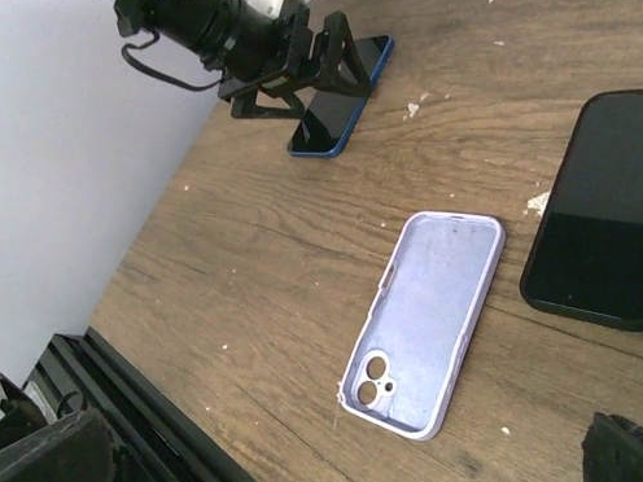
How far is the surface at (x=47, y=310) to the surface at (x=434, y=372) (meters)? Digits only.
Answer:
0.565
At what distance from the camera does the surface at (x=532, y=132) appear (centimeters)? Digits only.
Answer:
35.7
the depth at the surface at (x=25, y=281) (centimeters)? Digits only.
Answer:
65.0
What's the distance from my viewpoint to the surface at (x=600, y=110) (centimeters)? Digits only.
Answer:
31.8
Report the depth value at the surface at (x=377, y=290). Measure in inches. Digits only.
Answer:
14.4
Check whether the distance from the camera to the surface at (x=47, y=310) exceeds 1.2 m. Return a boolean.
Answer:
false
